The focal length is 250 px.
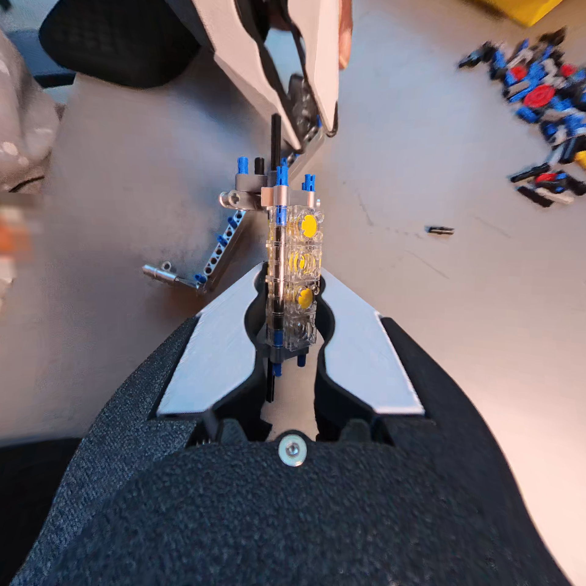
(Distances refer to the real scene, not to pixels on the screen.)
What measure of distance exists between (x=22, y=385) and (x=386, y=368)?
273 millimetres

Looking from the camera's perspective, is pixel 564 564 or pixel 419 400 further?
pixel 564 564

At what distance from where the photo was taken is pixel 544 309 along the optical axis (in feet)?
0.547

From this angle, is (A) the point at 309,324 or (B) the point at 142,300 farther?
(B) the point at 142,300

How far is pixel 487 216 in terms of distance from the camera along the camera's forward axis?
0.185 metres

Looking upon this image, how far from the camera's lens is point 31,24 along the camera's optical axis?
1.298 meters

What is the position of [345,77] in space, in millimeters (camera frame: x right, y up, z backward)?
(48, 199, -227)

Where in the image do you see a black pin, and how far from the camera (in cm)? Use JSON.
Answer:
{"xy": [439, 229], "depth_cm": 18.2}

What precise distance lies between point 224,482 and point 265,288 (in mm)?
82

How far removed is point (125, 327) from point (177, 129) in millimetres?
189

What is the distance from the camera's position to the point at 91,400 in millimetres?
185

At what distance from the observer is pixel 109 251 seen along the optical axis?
21.3 centimetres

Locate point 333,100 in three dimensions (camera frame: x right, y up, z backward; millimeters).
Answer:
(21, 101, -129)

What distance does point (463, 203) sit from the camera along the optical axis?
0.189m

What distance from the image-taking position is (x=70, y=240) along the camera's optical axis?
219 millimetres

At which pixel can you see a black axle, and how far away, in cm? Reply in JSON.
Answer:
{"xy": [275, 142], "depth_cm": 11.7}

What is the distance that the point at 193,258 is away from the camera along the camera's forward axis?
203 mm

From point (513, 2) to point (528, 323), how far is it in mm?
271

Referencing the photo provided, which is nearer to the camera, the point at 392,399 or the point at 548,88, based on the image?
the point at 392,399
